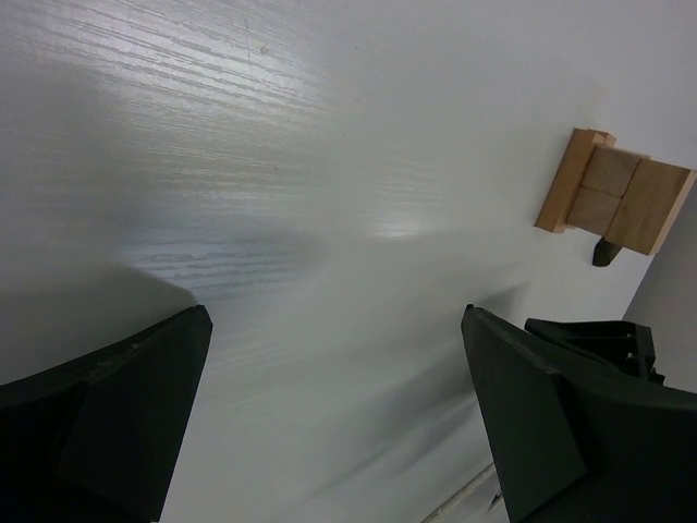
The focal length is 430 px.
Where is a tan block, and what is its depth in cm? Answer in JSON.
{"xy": [594, 209], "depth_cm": 30.9}
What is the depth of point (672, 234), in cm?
89.1
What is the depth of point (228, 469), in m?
0.20
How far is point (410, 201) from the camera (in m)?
0.21
